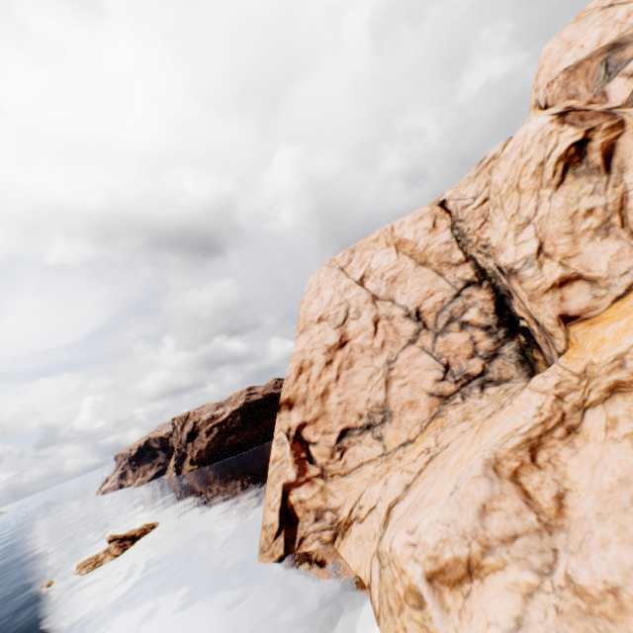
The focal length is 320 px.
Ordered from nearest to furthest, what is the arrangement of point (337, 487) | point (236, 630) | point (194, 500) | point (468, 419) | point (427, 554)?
1. point (427, 554)
2. point (236, 630)
3. point (468, 419)
4. point (337, 487)
5. point (194, 500)

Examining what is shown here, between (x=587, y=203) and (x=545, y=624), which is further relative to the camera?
(x=587, y=203)

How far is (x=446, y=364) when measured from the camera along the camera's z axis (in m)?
30.4

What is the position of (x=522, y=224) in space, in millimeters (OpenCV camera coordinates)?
(13377, -5999, 20531)

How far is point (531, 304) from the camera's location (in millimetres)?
19234

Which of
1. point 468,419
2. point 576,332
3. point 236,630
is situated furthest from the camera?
point 468,419

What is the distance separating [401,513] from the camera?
685 inches

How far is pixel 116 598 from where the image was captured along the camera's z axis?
29.0 m

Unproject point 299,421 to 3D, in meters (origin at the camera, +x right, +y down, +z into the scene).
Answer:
(-2.02, 12.28, 36.91)

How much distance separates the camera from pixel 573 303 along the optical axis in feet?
55.2

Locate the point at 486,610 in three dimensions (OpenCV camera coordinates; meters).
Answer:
(5.23, 9.08, 9.77)

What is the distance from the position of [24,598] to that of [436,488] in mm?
53009

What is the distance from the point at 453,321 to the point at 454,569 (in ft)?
76.0

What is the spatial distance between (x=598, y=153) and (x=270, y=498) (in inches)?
1347

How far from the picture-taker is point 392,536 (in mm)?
15664

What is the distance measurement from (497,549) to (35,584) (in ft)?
197

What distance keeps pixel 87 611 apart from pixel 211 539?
36.7 feet

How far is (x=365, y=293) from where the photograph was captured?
39.8 metres

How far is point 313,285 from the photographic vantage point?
152 feet

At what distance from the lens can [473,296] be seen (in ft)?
98.6

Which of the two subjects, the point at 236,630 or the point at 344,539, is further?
the point at 344,539

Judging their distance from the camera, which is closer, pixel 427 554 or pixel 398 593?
pixel 427 554

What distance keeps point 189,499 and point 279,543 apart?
37.8 metres
